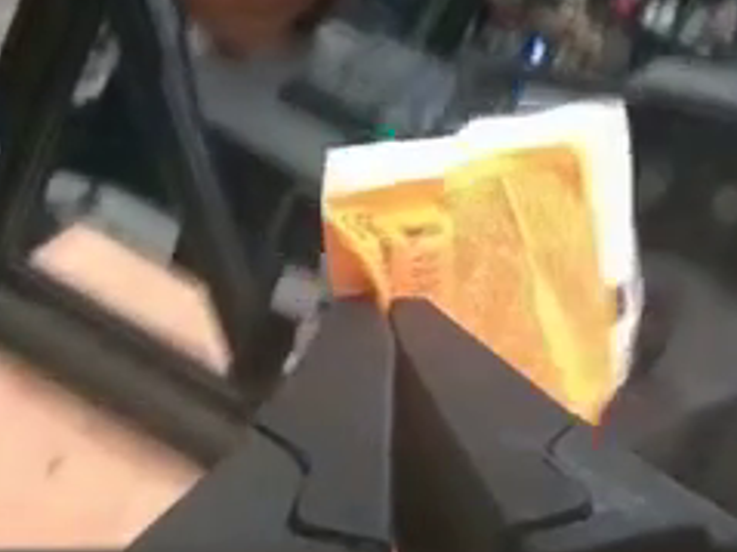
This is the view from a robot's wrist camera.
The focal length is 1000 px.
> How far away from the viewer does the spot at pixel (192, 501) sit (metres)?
0.065
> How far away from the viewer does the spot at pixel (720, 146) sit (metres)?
0.237
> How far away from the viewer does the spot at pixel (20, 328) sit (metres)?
0.555
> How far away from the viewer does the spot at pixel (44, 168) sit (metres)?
0.521
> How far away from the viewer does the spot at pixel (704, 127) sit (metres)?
0.237
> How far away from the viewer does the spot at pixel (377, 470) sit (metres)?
0.070
